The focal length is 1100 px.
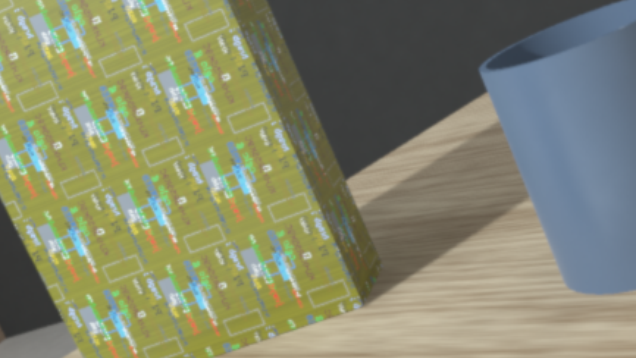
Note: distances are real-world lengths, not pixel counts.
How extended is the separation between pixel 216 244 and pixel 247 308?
0.04m

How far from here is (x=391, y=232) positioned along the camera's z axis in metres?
0.69

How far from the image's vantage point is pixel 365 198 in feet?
2.69

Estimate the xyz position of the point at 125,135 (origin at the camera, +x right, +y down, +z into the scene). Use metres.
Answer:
(-0.098, -0.022, 0.575)

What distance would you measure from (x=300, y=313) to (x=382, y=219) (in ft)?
0.56

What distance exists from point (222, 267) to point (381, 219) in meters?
0.18

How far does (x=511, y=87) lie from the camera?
0.44 metres

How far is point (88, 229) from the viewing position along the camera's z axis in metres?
0.59

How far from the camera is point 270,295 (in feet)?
1.91

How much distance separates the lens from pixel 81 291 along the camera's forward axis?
60.6 centimetres

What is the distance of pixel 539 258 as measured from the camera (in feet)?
1.72

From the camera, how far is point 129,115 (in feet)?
1.87

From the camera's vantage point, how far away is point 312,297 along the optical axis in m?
0.58

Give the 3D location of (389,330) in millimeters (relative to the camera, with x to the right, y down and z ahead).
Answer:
(34, 72, 520)

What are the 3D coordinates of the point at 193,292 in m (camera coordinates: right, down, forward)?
(-0.066, 0.061, 0.591)
